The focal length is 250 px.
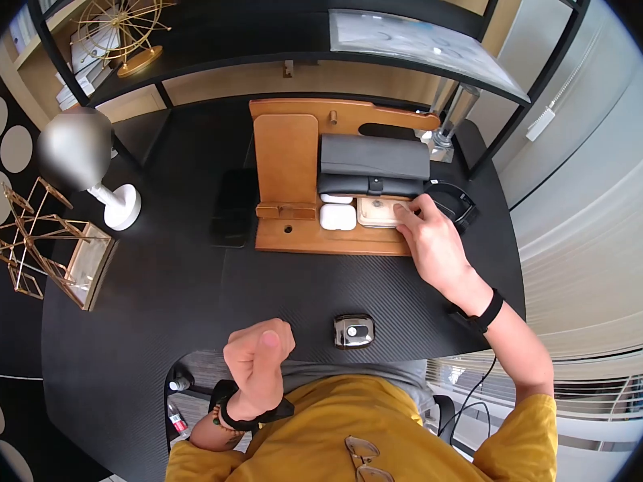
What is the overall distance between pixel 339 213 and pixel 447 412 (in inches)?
21.50

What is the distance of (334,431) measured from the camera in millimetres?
283

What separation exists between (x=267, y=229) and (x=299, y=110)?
19.8cm

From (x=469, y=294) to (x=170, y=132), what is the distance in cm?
71.3

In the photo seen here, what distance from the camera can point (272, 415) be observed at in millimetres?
281

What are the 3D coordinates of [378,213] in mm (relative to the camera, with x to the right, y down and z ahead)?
(91, -43, 387)

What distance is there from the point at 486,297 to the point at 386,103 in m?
0.58

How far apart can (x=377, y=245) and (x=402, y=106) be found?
45.7 cm

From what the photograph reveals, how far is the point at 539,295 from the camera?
1.218 feet

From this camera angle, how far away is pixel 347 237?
409 mm

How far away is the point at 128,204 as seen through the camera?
40.5 centimetres

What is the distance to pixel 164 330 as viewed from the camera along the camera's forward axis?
1.182 ft

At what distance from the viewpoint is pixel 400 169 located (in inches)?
13.00

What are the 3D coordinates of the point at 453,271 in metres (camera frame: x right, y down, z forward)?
(0.179, 0.040, 0.300)

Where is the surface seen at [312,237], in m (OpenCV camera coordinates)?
(-0.014, -0.006, 0.406)

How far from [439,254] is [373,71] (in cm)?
56.6

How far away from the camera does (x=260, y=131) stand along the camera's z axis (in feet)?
1.03

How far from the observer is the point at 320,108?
31.0 centimetres
